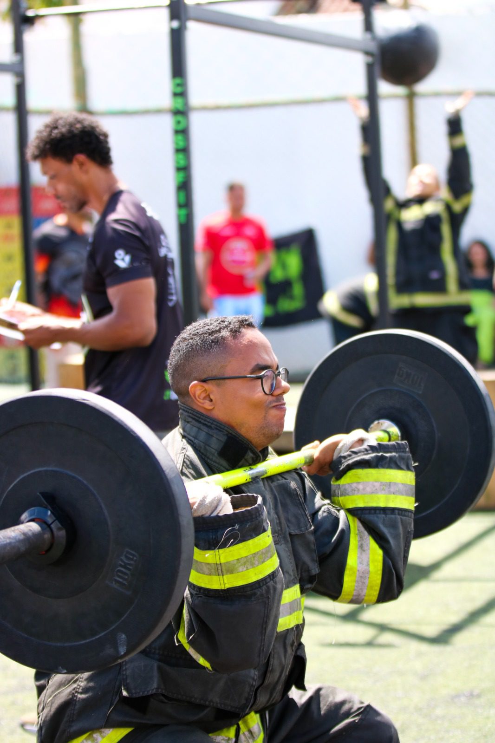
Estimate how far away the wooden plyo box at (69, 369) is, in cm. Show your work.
Edges: (71, 354), (71, 388)
True span ≈ 22.2 cm
Span in the image = 388 - 354 = 34 px
Focal length ≈ 950 px
Depth = focal length · true span / span in the image = 950 · 22.2 / 34 = 620.3 cm
